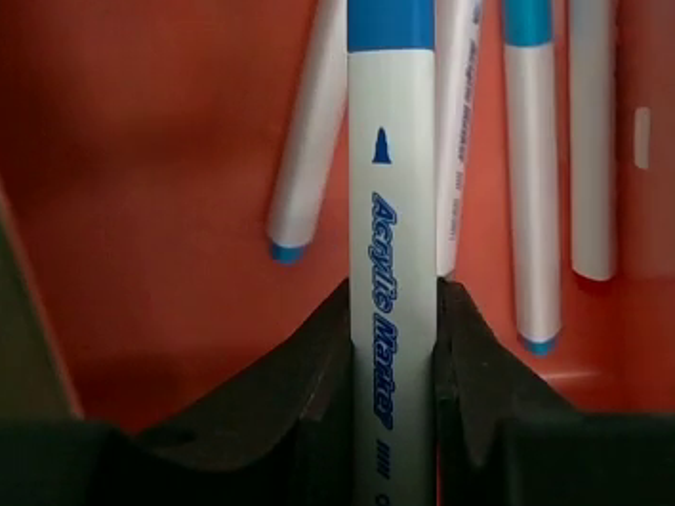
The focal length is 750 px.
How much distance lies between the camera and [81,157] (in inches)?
8.72

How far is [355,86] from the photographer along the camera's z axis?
10.2 centimetres

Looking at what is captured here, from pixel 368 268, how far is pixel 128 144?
0.435ft

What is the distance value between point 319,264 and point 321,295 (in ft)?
0.034

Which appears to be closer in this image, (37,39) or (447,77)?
(447,77)

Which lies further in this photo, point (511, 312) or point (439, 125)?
point (511, 312)

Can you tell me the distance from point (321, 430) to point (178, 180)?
5.61 inches

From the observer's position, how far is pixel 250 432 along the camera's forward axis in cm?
7.7

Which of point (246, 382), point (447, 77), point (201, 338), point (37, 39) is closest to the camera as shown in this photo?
point (246, 382)

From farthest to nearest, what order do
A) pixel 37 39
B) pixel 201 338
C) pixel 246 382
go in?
pixel 201 338 > pixel 37 39 > pixel 246 382

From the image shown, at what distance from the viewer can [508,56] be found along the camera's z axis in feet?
0.605

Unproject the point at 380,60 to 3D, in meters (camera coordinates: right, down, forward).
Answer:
(0.006, -0.026, 0.099)

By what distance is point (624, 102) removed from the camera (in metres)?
0.175

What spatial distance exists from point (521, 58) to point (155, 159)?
0.347 feet

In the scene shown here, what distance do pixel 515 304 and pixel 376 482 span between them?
0.119 meters

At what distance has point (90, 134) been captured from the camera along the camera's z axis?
218 millimetres

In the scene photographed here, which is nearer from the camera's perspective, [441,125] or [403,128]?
[403,128]

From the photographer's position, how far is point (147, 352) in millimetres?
247

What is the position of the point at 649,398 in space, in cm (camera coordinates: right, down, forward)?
(7.8, 3.6, 18.1)

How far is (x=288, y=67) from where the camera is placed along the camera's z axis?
0.649 feet

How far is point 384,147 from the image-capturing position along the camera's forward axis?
0.333 ft

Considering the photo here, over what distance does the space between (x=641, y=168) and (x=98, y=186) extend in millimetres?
151

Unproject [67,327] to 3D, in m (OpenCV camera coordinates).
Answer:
(-0.084, 0.023, 0.248)
